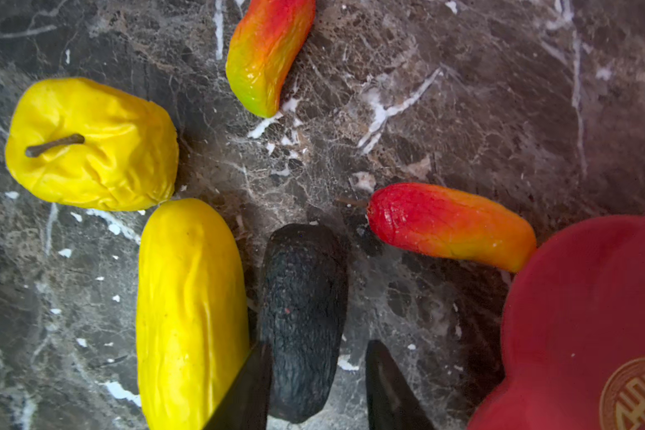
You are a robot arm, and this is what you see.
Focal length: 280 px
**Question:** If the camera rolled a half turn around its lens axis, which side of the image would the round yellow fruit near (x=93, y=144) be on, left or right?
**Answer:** right

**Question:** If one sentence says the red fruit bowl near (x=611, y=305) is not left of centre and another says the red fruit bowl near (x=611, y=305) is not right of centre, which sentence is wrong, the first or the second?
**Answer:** the second

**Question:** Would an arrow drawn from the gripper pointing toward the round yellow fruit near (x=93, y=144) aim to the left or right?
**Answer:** left

